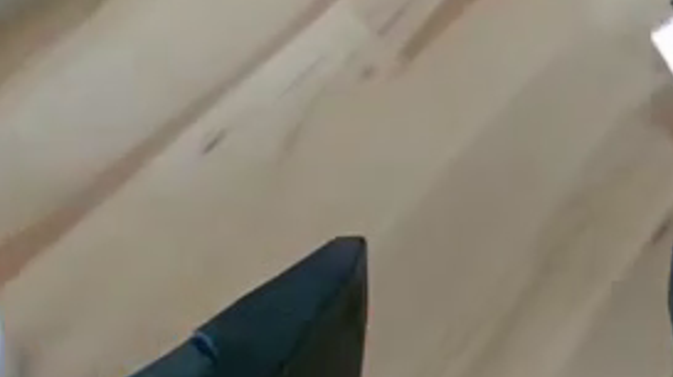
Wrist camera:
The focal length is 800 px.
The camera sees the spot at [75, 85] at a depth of 33.9 cm.
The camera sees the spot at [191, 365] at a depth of 7.2 cm.
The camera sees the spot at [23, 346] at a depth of 31.0 cm.
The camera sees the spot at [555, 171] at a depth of 35.8 cm.
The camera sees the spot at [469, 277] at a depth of 33.9 cm.
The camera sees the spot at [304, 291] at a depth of 8.8 cm.
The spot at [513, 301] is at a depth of 33.8 cm.
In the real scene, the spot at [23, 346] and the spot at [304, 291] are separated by 25.0 cm, point to point.
